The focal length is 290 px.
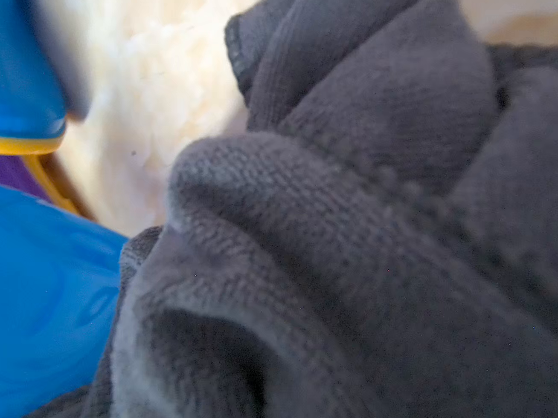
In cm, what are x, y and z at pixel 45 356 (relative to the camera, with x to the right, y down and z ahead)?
(-7.0, 4.1, 8.4)

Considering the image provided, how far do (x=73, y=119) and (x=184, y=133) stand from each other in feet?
0.45

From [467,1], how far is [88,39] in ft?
0.67

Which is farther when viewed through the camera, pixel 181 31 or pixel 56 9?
pixel 56 9

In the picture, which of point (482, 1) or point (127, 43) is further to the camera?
point (127, 43)

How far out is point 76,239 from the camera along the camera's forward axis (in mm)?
126

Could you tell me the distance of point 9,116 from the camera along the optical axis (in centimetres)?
15.5

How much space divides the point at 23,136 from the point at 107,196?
66 mm

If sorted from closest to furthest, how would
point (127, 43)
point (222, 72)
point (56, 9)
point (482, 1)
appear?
point (482, 1), point (222, 72), point (127, 43), point (56, 9)

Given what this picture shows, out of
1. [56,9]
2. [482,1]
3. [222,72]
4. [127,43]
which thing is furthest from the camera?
[56,9]

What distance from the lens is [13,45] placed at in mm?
180

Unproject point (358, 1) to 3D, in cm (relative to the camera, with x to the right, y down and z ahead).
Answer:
(1.8, -4.3, 6.5)

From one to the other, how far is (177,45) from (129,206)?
0.380 feet

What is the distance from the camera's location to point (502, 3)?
6.7 cm

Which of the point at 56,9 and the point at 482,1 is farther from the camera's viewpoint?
the point at 56,9

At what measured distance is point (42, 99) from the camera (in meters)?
0.18

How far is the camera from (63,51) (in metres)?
0.20

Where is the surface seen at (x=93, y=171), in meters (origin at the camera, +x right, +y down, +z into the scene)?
(-0.148, -0.028, 0.224)

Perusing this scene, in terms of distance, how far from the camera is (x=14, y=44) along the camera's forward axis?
0.594ft

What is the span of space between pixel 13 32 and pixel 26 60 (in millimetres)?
22

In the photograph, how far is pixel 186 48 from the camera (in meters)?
0.13

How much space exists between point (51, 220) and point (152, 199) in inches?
2.26

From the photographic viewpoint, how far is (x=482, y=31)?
0.07 metres
